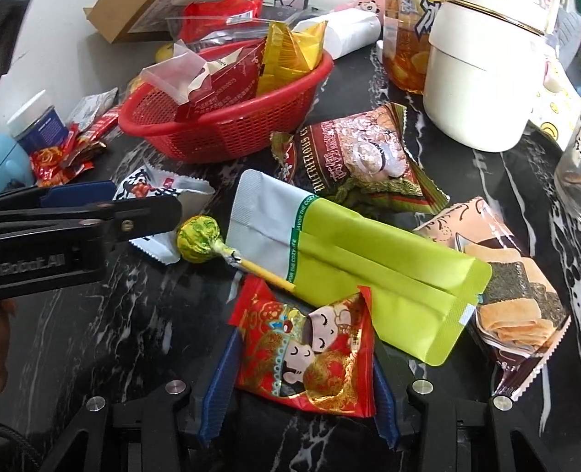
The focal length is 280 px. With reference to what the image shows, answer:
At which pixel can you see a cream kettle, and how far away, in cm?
(475,83), 14.6 cm

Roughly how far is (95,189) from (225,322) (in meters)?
0.129

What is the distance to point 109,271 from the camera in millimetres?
164

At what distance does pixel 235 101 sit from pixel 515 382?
0.732 ft

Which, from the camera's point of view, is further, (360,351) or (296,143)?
(296,143)

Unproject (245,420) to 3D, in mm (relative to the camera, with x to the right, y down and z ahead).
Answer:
(-21, 81, 105)

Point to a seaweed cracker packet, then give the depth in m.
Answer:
(512, 303), 0.097 m

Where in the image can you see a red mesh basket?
(232, 129)

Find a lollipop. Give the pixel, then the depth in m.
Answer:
(198, 244), 0.137 m

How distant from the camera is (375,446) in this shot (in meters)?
0.091

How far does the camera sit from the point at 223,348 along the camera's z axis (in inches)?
3.64

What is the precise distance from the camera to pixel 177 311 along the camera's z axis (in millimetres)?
141

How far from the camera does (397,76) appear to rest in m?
0.248

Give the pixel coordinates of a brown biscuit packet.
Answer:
(365, 156)

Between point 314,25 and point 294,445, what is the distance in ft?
0.855

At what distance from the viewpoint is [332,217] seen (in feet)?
0.403

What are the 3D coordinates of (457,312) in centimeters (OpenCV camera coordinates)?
(6.9, 3.1, 9.9)

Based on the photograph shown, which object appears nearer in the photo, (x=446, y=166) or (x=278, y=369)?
(x=278, y=369)

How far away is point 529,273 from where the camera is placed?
102 mm

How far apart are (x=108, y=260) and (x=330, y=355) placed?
164 mm

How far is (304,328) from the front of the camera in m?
0.104

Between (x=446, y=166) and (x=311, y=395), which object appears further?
(x=446, y=166)
